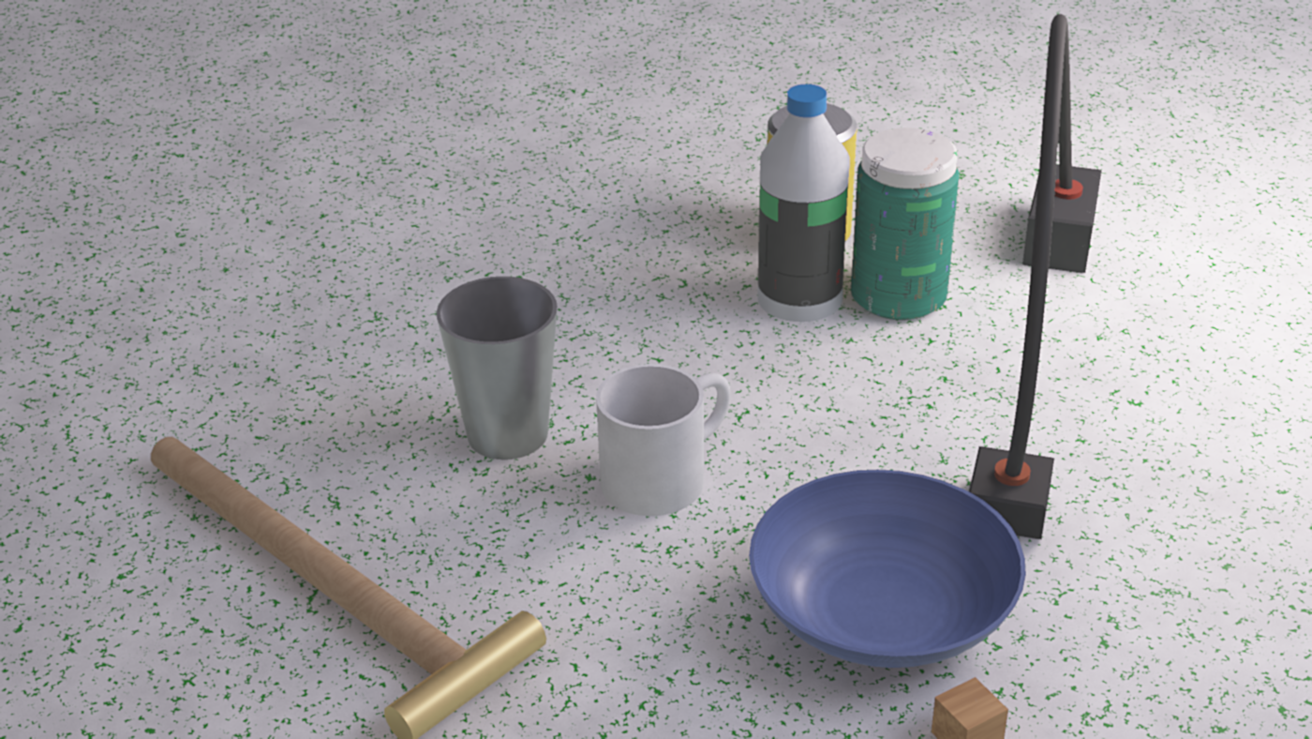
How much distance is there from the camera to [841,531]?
3.876ft

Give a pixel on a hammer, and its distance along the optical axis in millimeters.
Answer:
(363, 599), 1124 millimeters

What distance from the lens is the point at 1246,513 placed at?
121.0cm

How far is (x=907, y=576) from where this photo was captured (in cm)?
116.0

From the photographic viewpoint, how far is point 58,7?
75.57 inches

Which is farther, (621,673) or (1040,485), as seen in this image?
(1040,485)

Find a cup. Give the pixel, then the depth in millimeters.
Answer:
[501,370], 1214 millimeters

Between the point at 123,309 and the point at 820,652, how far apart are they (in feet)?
2.205

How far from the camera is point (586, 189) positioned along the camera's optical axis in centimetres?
158.1

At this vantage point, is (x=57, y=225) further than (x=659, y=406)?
Yes

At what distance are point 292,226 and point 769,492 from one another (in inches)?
21.39

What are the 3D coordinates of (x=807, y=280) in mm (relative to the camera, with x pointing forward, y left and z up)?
(1383, -119, 70)

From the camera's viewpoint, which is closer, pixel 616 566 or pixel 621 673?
pixel 621 673

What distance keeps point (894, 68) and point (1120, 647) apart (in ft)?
2.654

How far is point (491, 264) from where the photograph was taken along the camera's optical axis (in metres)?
1.484

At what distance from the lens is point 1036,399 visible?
1.318m

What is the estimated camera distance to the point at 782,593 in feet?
3.714

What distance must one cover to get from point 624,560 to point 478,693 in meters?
0.155

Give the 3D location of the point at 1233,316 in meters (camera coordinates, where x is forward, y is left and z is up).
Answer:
(1.401, -0.461, 0.042)
